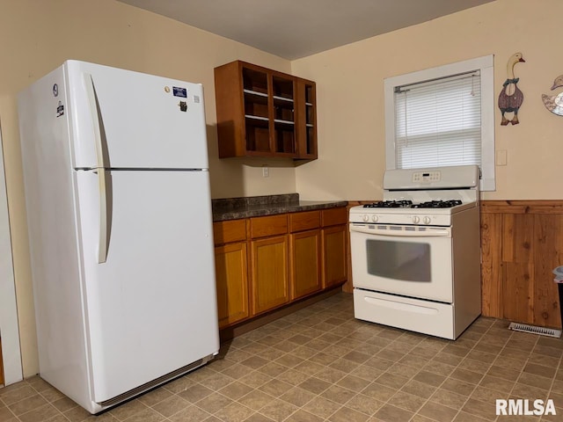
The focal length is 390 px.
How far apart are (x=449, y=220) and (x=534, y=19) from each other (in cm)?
155

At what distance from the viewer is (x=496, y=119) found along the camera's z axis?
2910 millimetres

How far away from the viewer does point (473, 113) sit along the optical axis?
3033mm

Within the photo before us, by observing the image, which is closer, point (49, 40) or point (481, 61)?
point (49, 40)

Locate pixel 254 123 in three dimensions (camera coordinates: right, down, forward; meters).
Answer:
(-0.24, -0.77, 3.46)

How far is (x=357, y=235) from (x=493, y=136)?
124cm

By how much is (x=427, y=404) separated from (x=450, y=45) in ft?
8.56

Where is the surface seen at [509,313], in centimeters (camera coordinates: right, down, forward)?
(171, 77, 293)

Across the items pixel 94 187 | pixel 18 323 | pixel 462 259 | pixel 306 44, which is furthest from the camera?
pixel 306 44

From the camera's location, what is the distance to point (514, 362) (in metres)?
2.26

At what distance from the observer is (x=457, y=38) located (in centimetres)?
304

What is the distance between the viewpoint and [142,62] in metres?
2.81

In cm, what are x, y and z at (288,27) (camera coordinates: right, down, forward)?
(5, -149, 318)

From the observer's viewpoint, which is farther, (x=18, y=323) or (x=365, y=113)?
(x=365, y=113)

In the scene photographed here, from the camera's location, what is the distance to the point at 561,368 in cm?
216

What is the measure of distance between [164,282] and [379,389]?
1257 mm

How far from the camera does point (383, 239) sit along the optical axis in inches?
111

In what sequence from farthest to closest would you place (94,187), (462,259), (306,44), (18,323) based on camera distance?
(306,44) > (462,259) > (18,323) > (94,187)

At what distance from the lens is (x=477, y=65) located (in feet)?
9.70

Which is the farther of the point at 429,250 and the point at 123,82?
the point at 429,250

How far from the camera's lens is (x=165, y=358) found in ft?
6.88

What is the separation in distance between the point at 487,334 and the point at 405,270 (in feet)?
2.31

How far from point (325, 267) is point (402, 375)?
1.41 meters
